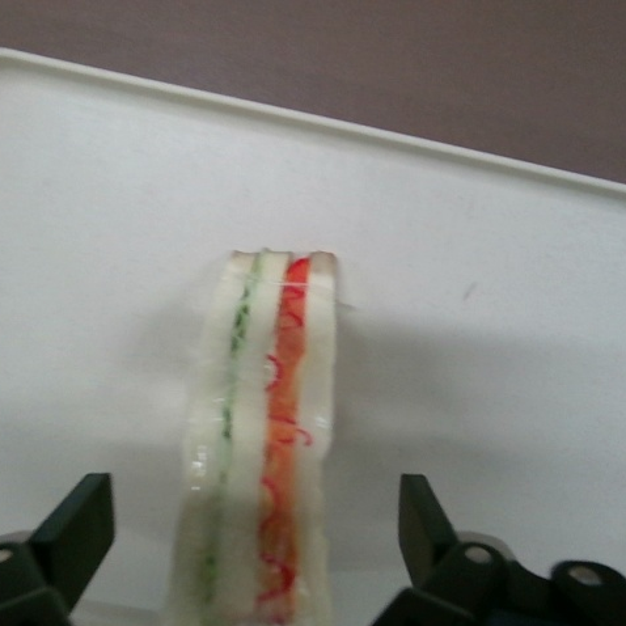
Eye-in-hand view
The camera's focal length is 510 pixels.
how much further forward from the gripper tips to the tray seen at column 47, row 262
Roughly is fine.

0.08 m.

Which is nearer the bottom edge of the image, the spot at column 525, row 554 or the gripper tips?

The spot at column 525, row 554.

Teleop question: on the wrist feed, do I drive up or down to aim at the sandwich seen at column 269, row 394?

Up.

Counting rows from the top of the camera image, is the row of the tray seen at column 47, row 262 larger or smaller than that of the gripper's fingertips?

Smaller.

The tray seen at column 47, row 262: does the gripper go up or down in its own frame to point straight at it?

Up.

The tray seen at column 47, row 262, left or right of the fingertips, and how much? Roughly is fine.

Left 0.10 m.

